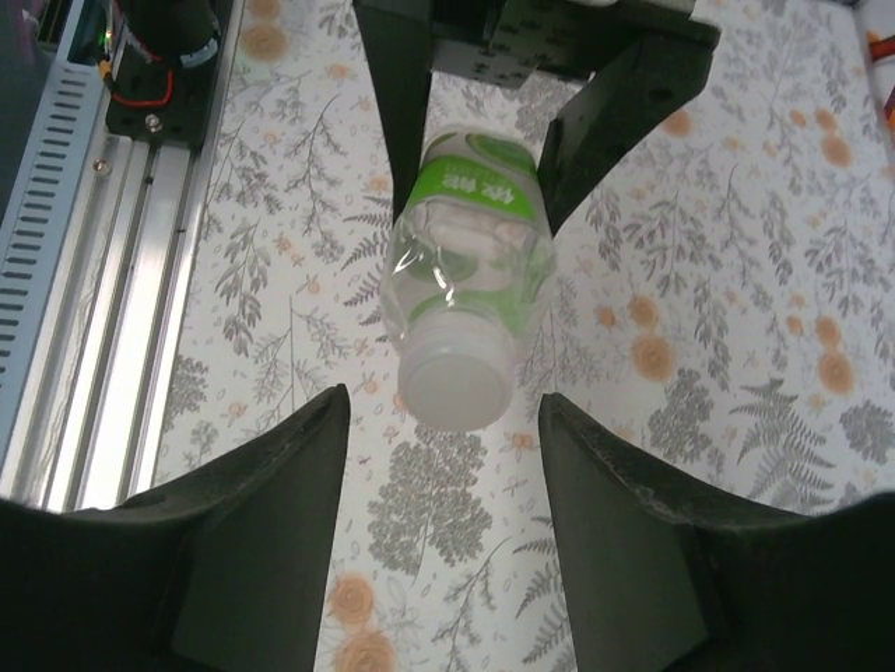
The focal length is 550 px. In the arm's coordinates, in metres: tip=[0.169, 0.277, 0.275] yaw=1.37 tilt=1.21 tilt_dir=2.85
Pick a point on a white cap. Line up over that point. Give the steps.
White cap: pixel (450, 385)
Going straight down, the gripper lands at: (443, 404)
Error right in the picture ≈ 0.001 m
Error up in the picture ≈ 0.004 m
Picture right, in the arm's axes = (cos(yaw), sin(yaw)) = (cos(1.37), sin(1.37)) = (0.199, 0.980)
Picture up, in the arm's axes = (-sin(yaw), cos(yaw)) = (-0.980, 0.199)
Move = error right × picture right + error up × picture up = 0.001 × (0.199, 0.980) + 0.004 × (-0.980, 0.199) = (-0.004, 0.002) m
New position = tip + move = (0.169, 0.277) + (-0.004, 0.002) = (0.165, 0.279) m
Distance to move = √((-0.004)² + 0.002²) = 0.004 m
Already lined up (within 0.02 m)? 0.004 < 0.02, so yes
